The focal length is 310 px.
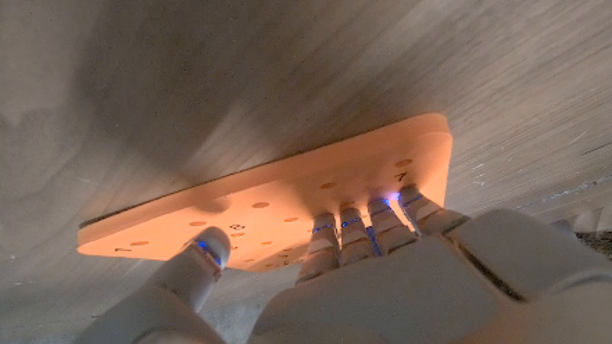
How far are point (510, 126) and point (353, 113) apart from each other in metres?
0.055

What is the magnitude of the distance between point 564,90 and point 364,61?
0.204 ft

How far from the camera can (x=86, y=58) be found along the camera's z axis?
6.2cm

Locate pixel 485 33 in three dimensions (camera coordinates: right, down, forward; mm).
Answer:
(38, -27, 62)

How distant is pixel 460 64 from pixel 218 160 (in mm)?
69

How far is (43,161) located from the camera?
0.287 ft

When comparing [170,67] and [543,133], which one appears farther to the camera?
[543,133]

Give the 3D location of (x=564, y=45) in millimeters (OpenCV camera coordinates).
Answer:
(60, -27, 66)

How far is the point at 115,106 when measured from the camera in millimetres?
73

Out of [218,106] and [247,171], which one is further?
[247,171]

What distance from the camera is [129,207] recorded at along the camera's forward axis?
11.5cm

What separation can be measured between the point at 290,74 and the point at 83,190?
0.246 ft

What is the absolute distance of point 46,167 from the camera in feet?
0.295

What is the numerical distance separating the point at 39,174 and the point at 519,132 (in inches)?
5.60

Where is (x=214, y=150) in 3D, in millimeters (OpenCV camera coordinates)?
(-24, -5, 90)

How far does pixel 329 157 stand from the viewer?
0.092 metres

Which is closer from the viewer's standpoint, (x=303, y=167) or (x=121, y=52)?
(x=121, y=52)

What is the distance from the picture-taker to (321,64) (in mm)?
66

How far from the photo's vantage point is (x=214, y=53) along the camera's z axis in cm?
6.2

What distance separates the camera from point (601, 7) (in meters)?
0.058

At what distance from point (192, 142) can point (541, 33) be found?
0.087 metres
